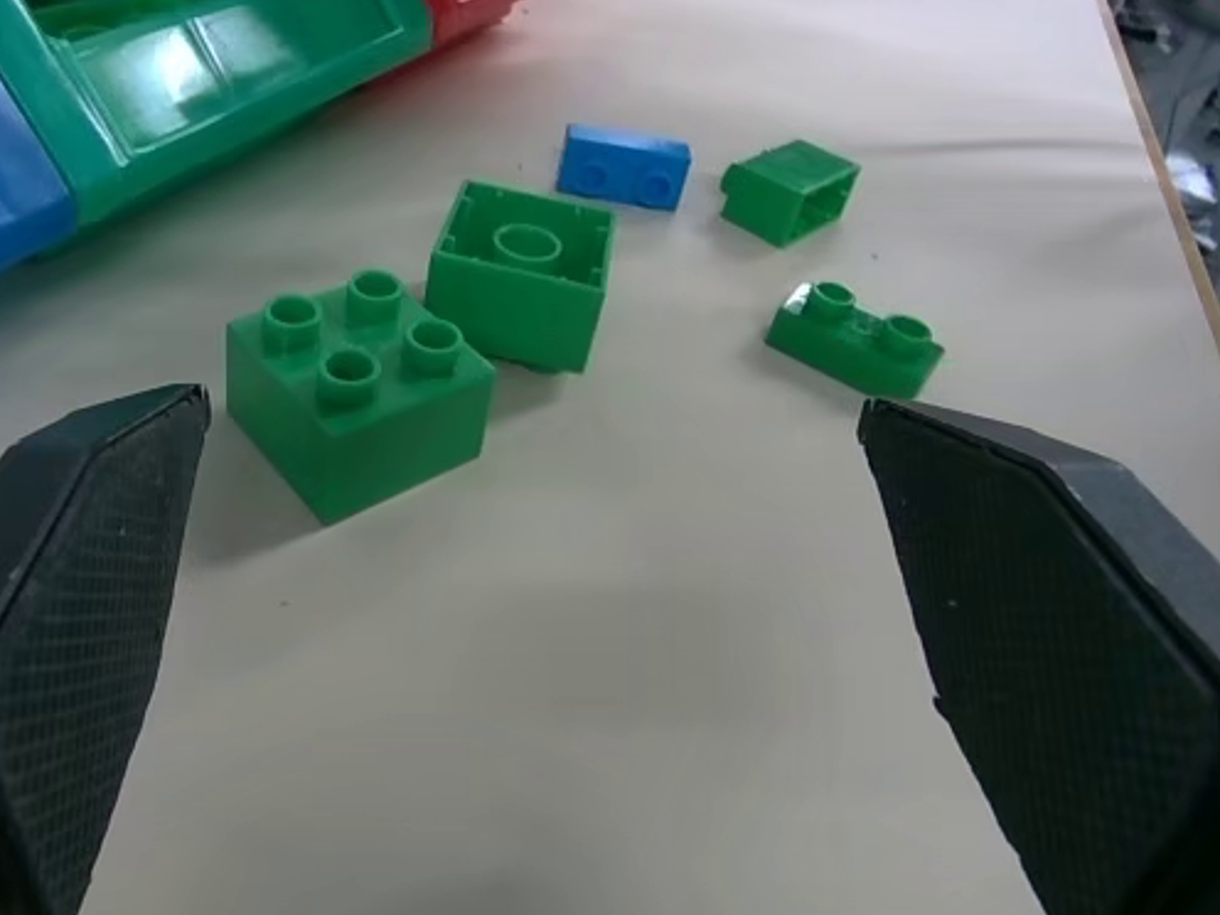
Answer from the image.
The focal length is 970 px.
* **closer: the small green brick at (783, 193) or the block at (362, 394):** the block
